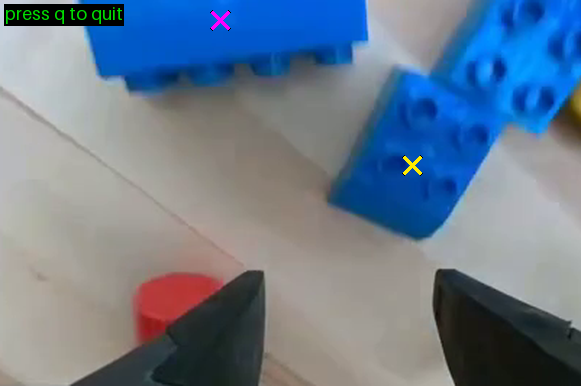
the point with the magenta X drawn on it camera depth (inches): 4.3
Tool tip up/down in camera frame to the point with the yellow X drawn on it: up
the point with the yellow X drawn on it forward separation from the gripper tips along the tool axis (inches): 1.3
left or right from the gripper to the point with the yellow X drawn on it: right
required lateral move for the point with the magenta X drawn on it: left
